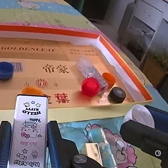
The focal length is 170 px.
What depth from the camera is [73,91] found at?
28.6 cm

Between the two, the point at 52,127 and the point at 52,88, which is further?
the point at 52,88

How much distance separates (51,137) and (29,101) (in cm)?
3.8

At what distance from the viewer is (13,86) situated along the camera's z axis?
0.796 ft

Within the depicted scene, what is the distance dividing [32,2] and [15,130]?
63.9 cm

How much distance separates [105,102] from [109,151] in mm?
100

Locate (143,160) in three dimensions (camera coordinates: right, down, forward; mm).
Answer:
(96, 110, 232)

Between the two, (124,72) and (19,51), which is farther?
(124,72)

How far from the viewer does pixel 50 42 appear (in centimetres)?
38.4

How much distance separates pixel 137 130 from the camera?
12.8cm

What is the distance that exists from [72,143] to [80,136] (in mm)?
132

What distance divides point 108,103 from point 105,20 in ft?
8.091

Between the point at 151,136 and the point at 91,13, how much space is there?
239.4 cm

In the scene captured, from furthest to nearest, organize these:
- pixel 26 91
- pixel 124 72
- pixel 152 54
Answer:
1. pixel 152 54
2. pixel 124 72
3. pixel 26 91

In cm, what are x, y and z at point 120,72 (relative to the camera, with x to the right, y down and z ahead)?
(8.2, -2.4, 37.4)

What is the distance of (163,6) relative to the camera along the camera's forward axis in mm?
1225

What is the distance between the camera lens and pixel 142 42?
1606 mm

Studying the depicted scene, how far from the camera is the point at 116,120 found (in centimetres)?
27.3

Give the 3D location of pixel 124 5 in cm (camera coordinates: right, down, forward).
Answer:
(62.9, -106.3, 221.1)

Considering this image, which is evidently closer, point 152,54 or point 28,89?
point 28,89

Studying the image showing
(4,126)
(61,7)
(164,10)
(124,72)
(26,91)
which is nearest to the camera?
(4,126)

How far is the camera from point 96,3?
2221 mm

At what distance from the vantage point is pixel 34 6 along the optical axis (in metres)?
0.581
